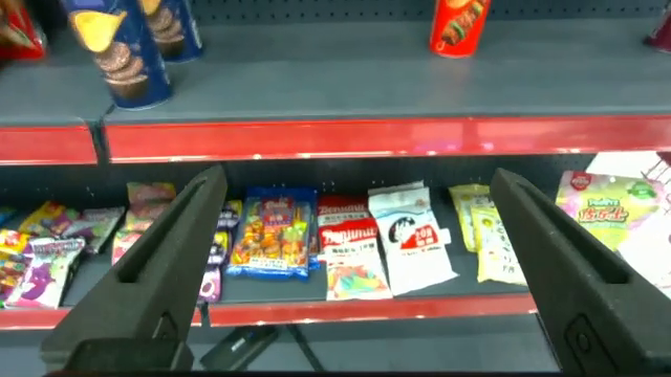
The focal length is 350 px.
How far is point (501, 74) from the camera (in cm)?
44.0
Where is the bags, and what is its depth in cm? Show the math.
Position in the image: (346, 246)
Opposite edges: (350, 220), (359, 297)
Size in pixels = √((359 - 350)² + (297 - 220)²) = 78 px
Actual size ≈ 16.1 cm
Distance = focal length × actual size / size in pixels = 350 × 16.1 / 78 = 72.2 cm
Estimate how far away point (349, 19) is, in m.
0.581
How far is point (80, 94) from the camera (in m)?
0.414
